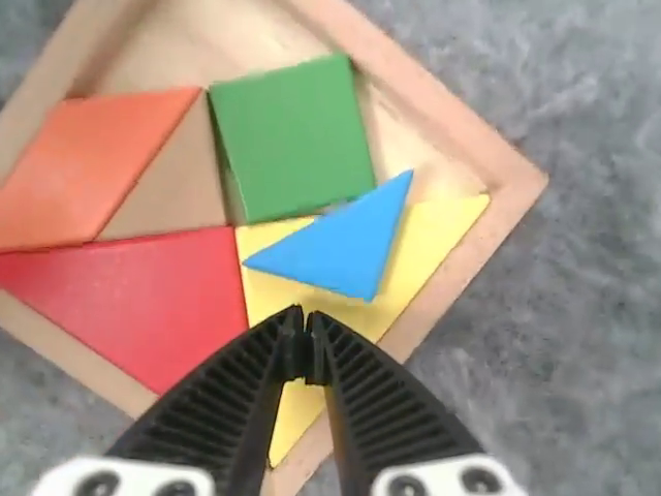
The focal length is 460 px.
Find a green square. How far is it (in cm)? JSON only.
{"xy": [291, 137], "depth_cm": 11.9}
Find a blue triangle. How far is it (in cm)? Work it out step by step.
Pixel: (341, 249)
Edges: (325, 214), (374, 297)
Span in the image = √((374 - 325)² + (297 - 214)²) = 96 px
Real span ≈ 2.5 cm
Depth = focal length × real span / span in the image = 460 × 2.5 / 96 = 12.0 cm
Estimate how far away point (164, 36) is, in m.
0.120
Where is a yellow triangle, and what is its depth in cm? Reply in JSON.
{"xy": [439, 230], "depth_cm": 12.7}
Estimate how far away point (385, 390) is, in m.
0.097
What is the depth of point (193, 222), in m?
0.121
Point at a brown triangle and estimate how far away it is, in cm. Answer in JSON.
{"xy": [177, 190], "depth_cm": 12.0}
